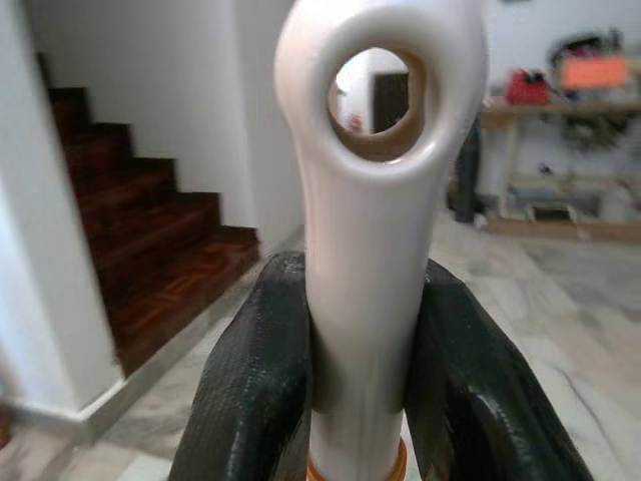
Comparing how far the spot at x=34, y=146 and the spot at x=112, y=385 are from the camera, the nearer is the spot at x=34, y=146.
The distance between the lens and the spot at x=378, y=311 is 6.5 centimeters.
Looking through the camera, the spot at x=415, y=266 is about 6.5 centimeters away.
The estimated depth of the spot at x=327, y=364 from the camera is 7.2 centimeters.
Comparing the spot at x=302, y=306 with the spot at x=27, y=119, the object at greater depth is the spot at x=27, y=119.
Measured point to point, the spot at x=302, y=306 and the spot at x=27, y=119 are 101.5 centimeters apart.
